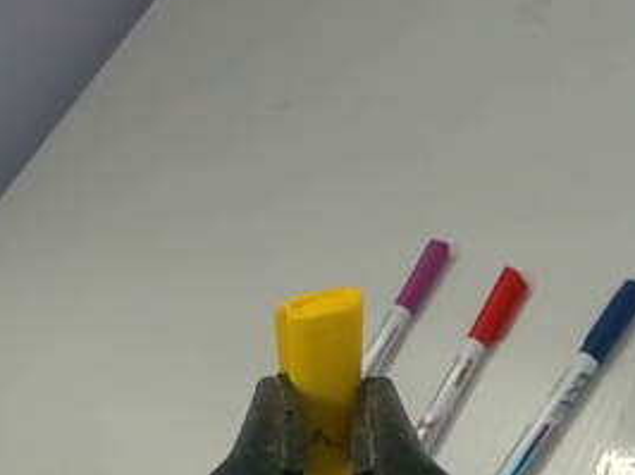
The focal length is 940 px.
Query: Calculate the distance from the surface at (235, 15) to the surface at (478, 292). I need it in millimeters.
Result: 372 millimeters
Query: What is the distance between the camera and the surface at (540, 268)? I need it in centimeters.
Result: 45.6 centimeters
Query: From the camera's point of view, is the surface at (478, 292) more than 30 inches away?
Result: no
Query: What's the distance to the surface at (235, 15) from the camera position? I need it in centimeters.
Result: 74.4 centimeters
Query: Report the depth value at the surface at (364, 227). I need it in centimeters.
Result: 53.3 centimeters
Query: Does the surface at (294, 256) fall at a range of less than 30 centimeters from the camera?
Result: no
